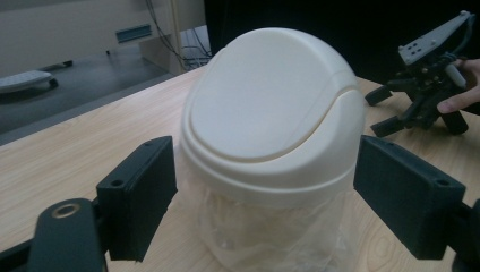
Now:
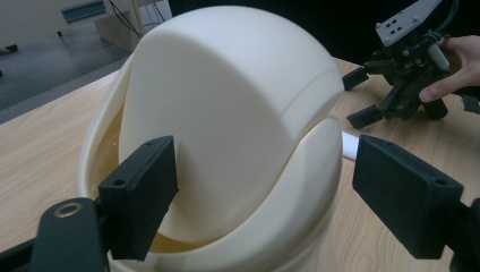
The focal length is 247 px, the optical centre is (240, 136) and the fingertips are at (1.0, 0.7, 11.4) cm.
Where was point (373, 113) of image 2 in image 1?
[394, 123]
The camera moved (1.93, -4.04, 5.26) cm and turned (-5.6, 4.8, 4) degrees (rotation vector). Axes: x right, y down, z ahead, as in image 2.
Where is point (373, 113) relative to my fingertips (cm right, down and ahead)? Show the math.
Match in image 1: (394, 123)
Lens distortion: small
With the camera's turn undone = (394, 123) rotated by (5.6, -4.8, -4) degrees = (366, 90)
Disparity in y = 90 − 113 = -23 px
Pixels from centre = 90 − 136 = -46 px
Depth = (focal length × move down − pixels from centre × move ahead) / disparity = (247 × (-4.04) − (-46) × 5.26) / (-23) = (-997.88 − (-241.96)) / (-23) = -755.92 / (-23) = 32.9 cm
Right of the camera ≈ 17.9 cm
Down from the camera ≈ -3.0 cm
From the fingertips = (right, down, depth) − fingertips = (17.9, -3.0, 32.9) − (1.0, 0.7, 11.4) = (16.9, -3.7, 21.5) cm
Would the fingertips close on that exact spot? no
